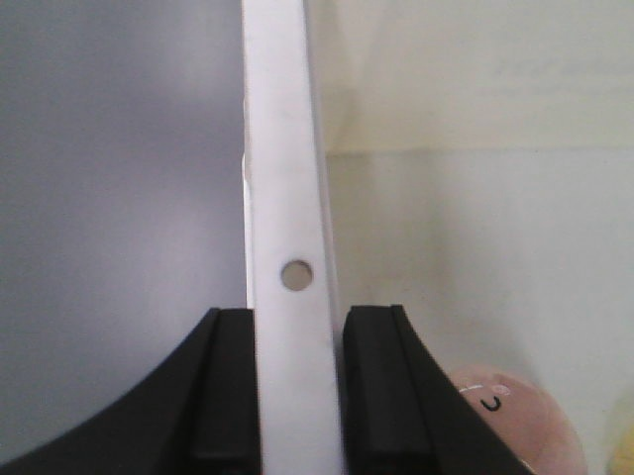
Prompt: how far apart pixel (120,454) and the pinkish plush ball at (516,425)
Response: Pixel (120,454) and the pinkish plush ball at (516,425) are 24.2 centimeters apart.

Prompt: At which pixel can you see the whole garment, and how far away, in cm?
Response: No whole garment in view, so I can't say.

